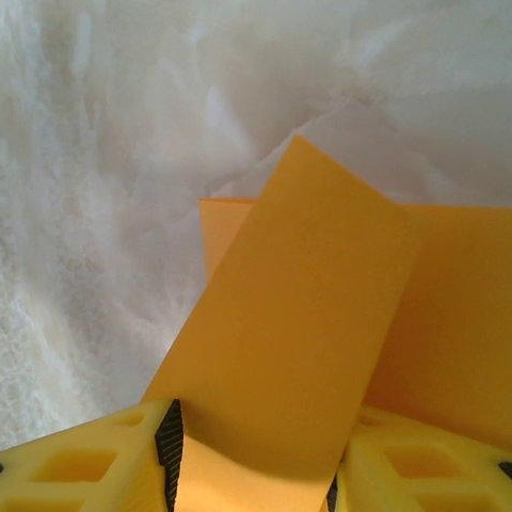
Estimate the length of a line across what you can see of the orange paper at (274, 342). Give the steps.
Physical size ~ 3.6 cm
Edge pixels: (198, 302), (364, 391)
Size in the image = sqrt((364 - 198)**2 + (391 - 302)**2) = 188 px
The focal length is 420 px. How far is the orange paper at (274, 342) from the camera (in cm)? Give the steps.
Distance = focal length * physical size / size in the image = 420 * 3.6 / 188 = 8.0 cm
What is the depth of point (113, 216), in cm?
16.6
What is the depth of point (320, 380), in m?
0.073
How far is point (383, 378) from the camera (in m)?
0.085
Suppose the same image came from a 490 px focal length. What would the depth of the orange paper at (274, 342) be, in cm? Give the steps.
Distance = focal length * physical size / size in the image = 490 * 3.6 / 188 = 9.4 cm
